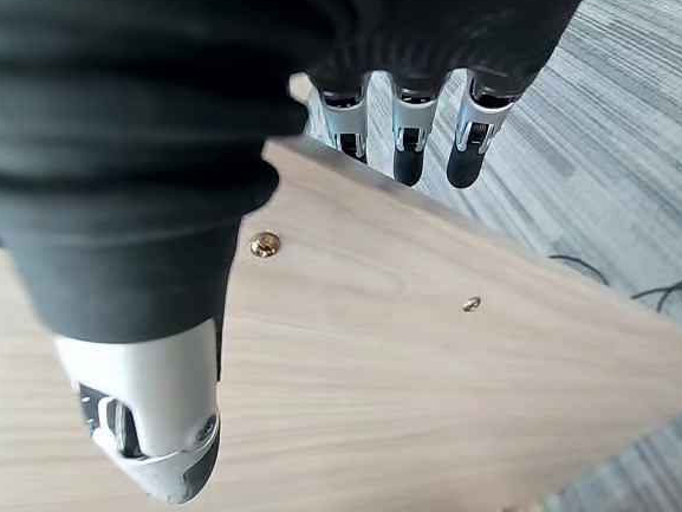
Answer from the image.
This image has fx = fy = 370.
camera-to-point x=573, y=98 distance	82 cm
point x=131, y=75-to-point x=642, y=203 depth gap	63 cm
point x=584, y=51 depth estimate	83 cm
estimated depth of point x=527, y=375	26 cm
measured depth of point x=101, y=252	5 cm
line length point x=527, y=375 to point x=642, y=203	61 cm
